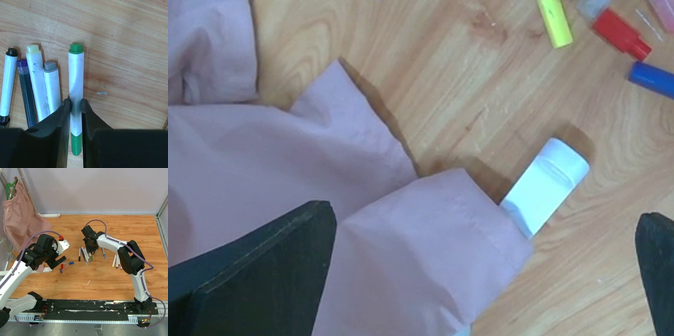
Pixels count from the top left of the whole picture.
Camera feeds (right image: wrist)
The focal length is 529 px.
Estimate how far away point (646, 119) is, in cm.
30.3
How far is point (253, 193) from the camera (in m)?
0.392
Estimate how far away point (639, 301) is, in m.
0.336
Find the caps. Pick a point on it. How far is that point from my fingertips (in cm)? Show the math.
Where the fingertips would meet: at (482, 216), depth ≈ 14.9 cm
Caps: at (620, 34), depth ≈ 28.8 cm
Ahead = object depth - fingertip depth = 28.8 - 14.9 = 13.9 cm
Right of the fingertips ≈ 7.5 cm
Down from the fingertips ≈ -8.2 cm
Total distance = sqrt(ahead^2 + right^2 + down^2) = sqrt(13.9^2 + 7.5^2 + (-8.2)^2) = 17.8 cm
